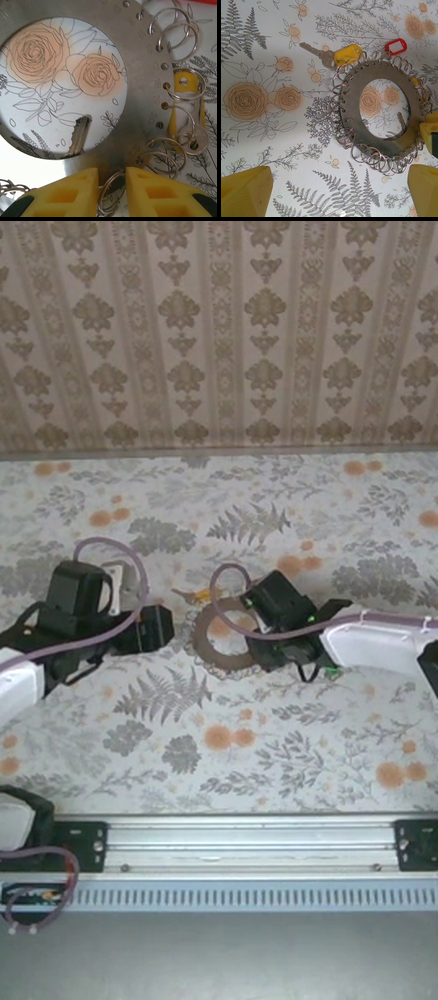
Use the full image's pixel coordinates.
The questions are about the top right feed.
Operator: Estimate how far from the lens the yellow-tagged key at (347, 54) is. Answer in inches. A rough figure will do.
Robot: approx. 9 in
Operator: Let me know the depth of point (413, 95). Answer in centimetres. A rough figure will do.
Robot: approx. 27 cm
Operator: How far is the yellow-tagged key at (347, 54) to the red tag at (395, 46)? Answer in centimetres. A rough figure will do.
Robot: approx. 9 cm
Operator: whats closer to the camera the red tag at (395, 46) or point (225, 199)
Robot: point (225, 199)
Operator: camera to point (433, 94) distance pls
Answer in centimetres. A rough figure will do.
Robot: approx. 29 cm
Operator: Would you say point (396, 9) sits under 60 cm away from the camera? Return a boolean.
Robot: true
